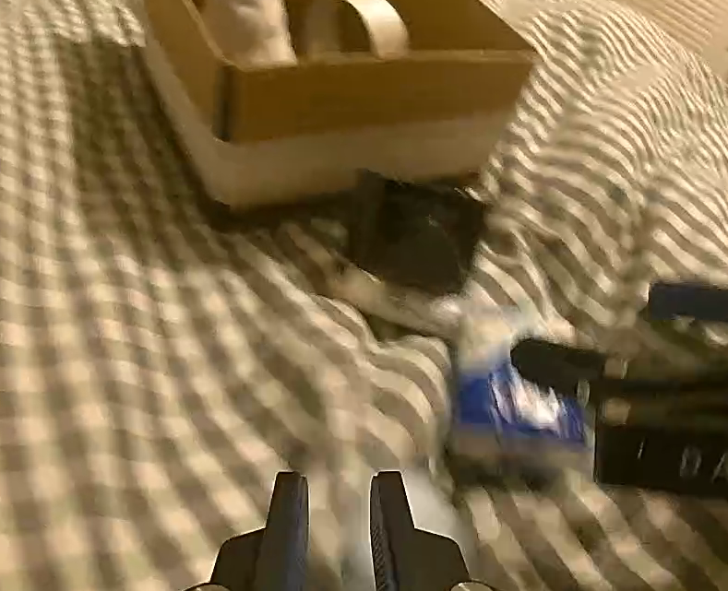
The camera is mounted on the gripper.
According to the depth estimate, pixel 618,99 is 397 mm from the camera.
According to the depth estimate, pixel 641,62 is 480 mm from the camera.
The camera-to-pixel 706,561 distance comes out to 165 mm.
